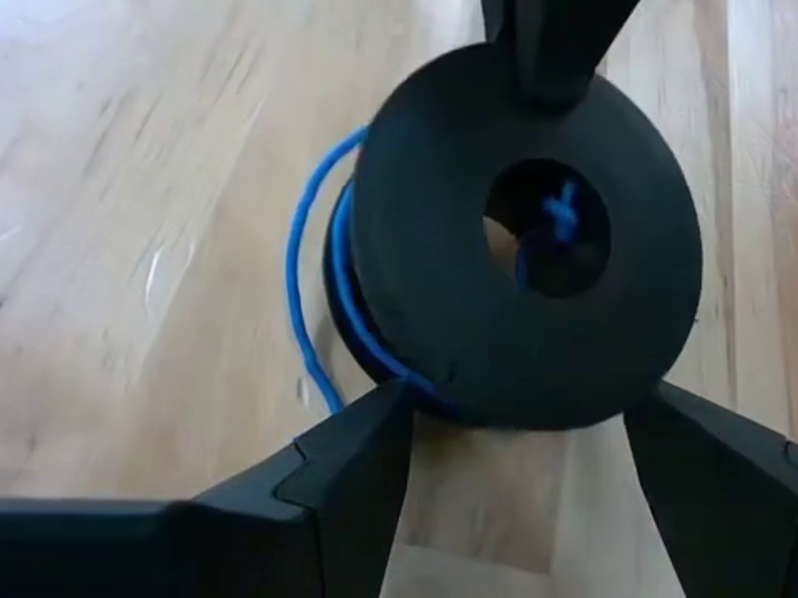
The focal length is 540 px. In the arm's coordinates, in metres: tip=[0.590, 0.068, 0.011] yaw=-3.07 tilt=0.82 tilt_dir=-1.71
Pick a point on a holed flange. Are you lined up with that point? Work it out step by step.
Holed flange: pixel (519, 235)
Going straight down, the gripper lands at: (513, 397)
Error right in the picture: about -0.004 m
Error up in the picture: about 0.026 m
Picture right, in the arm's axes = (cos(yaw), sin(yaw)) = (cos(-3.07), sin(-3.07)) = (-0.997, -0.072)
Picture up, in the arm's axes = (-sin(yaw), cos(yaw)) = (0.072, -0.997)
Move = error right * picture right + error up * picture up = -0.004 * (-0.997, -0.072) + 0.026 * (0.072, -0.997) = (0.006, -0.026) m
Goal = tip + move = (0.590, 0.068) + (0.006, -0.026) = (0.596, 0.042) m
Length of the move = sqrt(0.006^2 + (-0.026)^2) = 0.027 m
Lined up (within 0.02 m)? 0.027 >= 0.02, so no
